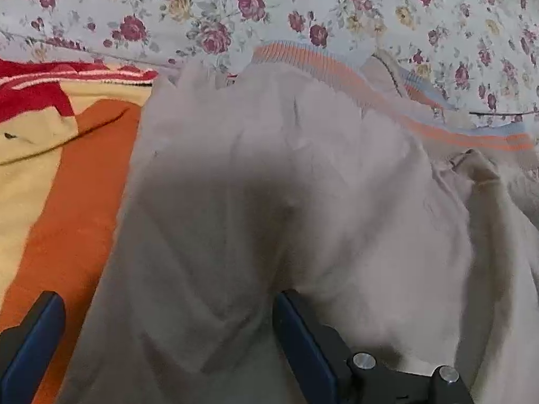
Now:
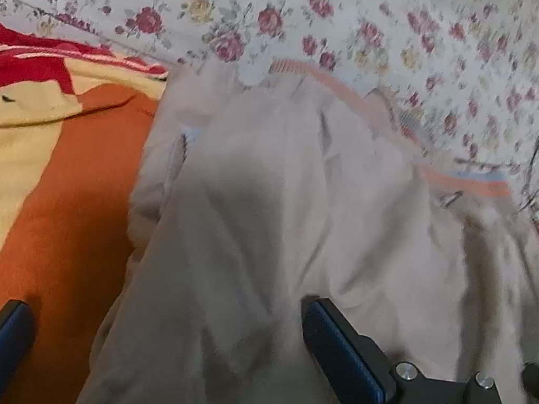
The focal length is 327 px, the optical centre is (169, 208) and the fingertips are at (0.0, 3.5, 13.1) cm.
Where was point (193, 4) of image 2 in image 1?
[171, 4]
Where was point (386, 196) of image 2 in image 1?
[376, 175]
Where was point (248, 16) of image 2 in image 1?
[228, 5]
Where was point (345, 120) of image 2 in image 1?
[322, 106]
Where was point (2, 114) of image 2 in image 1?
[6, 152]
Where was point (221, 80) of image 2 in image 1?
[201, 81]
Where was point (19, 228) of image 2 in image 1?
[29, 255]
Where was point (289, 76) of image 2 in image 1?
[262, 65]
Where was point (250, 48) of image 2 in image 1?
[236, 36]
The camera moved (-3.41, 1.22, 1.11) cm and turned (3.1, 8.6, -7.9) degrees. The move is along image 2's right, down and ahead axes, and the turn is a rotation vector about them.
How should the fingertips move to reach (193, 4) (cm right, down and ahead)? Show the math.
Match in image 1: (171, 4)
Lens distortion: significant, but it mostly cancels in the depth
Without the rotation = (171, 4) rotated by (-3.1, -8.6, 7.9) degrees = (149, 26)
Parallax in x = 149 − 193 = -44 px
Pixels from centre = 149 − 169 = -20 px
Depth = (focal length × move right − pixels from centre × move ahead) ÷ parallax = (327 × (-3.41) − (-20) × 1.11) ÷ (-44) = (-1115.07 − (-22.2)) ÷ (-44) = -1092.87 ÷ (-44) = 24.8 cm
Right of the camera ≈ 2.1 cm
Down from the camera ≈ -18.1 cm
From the fingertips = (right, down, depth) − fingertips = (2.1, -18.1, 24.8) − (0.0, 3.5, 13.1) = (2.1, -21.6, 11.7) cm
Would closing now pinch that exact spot? no
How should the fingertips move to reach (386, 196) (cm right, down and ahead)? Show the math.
Match in image 1: (376, 175)
Lens distortion: too large to triangulate
Depth ≈ 15.2 cm
Right of the camera ≈ 12.0 cm
Down from the camera ≈ -0.7 cm
From the fingertips = (right, down, depth) − fingertips = (12.0, -0.7, 15.2) − (0.0, 3.5, 13.1) = (12.0, -4.2, 2.1) cm
Would closing now pinch that exact spot? no
